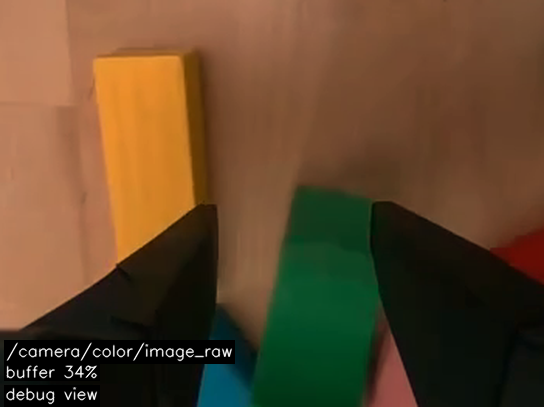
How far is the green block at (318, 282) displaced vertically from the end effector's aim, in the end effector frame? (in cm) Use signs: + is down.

1.5

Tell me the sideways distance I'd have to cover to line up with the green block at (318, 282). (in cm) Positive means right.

0.7

